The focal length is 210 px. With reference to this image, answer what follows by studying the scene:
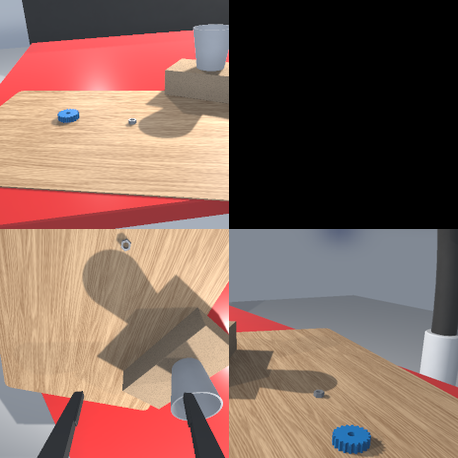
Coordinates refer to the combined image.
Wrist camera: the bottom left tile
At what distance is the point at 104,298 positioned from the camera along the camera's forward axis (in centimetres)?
35.9

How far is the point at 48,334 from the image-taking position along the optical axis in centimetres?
41.7

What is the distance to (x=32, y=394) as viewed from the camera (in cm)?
166.6

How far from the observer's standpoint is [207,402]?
0.333 meters

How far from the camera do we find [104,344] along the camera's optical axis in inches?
16.65

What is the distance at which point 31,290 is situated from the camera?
363 mm

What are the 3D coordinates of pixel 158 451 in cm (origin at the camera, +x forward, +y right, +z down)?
(72.6, 16.2, 39.3)

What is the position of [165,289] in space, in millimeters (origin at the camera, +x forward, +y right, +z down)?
(338, 84, -86)

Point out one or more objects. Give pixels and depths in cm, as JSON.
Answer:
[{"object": "nut", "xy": [125, 241], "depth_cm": 29.4}, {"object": "box", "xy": [174, 348], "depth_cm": 34.7}, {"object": "cup", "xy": [192, 382], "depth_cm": 30.1}]

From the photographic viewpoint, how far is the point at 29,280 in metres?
0.352

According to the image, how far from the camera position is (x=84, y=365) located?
0.465 m
